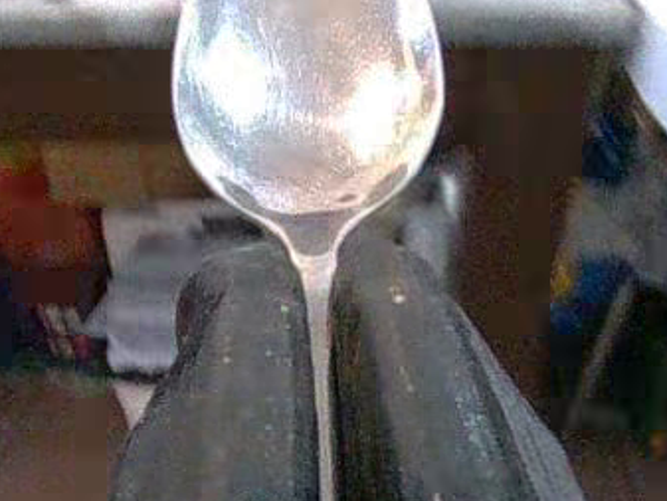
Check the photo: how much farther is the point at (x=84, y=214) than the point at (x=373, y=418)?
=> Approximately 0.995 m
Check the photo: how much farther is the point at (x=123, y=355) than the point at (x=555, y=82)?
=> Approximately 0.504 m
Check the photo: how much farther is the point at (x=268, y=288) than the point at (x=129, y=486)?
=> Approximately 0.028 m
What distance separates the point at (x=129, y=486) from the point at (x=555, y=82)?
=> Approximately 0.433 m
